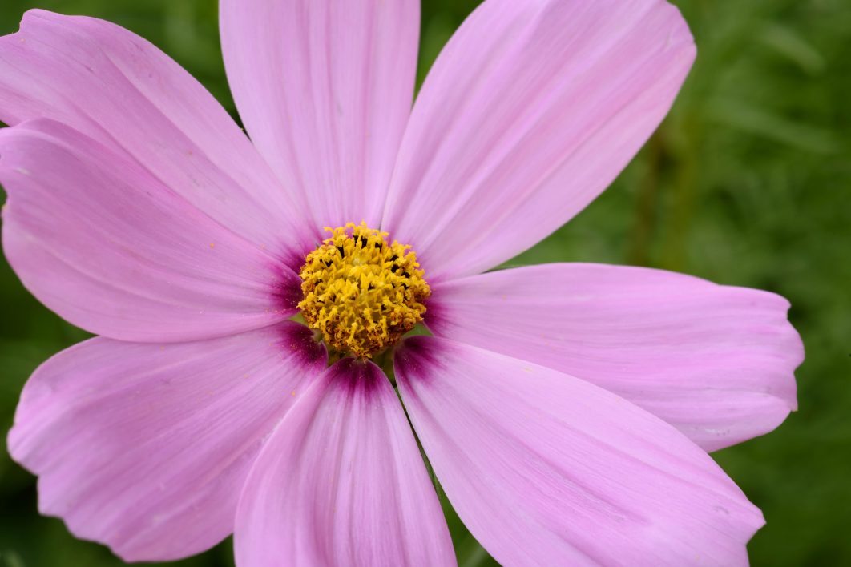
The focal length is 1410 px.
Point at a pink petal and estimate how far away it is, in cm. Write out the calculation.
Position in the image: (640, 340)
Endpoints: (436, 289), (793, 378)
Span in the image = sqrt((793 - 436)**2 + (378 - 289)**2) = 368 px
Physical span ~ 3.4 cm
Distance from the camera = focal length * physical span / span in the image = 1410 * 3.4 / 368 = 13.0 cm
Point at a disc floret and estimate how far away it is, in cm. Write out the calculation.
Position in the image: (361, 291)
Endpoints: (336, 228), (385, 348)
Span in the image = sqrt((385 - 336)**2 + (348 - 228)**2) = 130 px
Physical span ~ 1.2 cm
Distance from the camera = focal length * physical span / span in the image = 1410 * 1.2 / 130 = 13.0 cm
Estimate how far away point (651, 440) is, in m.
0.122
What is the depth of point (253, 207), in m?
0.131
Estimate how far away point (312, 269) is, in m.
0.131
